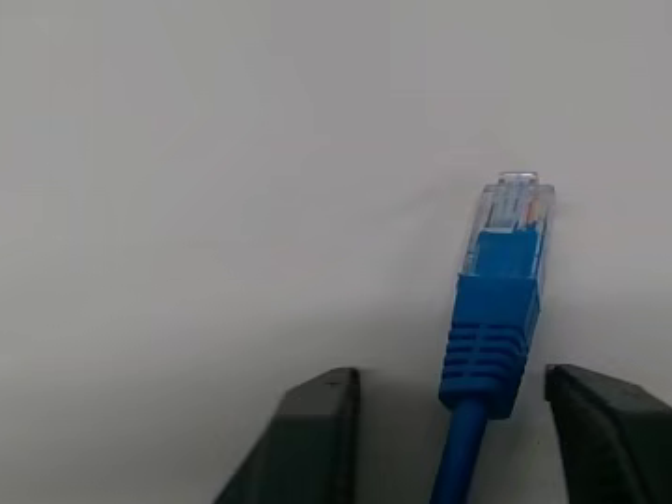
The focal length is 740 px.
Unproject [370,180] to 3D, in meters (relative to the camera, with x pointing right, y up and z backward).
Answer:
(0.006, 0.012, -0.123)

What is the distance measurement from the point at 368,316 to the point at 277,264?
0.016 m

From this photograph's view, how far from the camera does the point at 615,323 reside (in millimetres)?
108

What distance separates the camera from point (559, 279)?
0.367 feet

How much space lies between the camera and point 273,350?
0.107 metres

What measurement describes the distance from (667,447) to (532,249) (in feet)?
0.143

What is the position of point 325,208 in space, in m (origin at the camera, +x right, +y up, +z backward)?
(-0.001, 0.007, -0.119)

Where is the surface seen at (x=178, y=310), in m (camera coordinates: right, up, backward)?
(-0.023, -0.009, -0.109)

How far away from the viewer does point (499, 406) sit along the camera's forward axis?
95mm

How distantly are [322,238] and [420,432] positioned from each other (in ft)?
0.113

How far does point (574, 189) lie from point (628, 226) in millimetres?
11

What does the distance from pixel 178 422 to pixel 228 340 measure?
0.046 feet

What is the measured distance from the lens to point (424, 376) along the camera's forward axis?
107mm

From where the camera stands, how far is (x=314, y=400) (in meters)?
0.080

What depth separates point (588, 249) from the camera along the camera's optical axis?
11.5cm

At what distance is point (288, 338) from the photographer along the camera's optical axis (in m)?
0.108

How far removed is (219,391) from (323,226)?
3.1 centimetres

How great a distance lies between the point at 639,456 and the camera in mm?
68
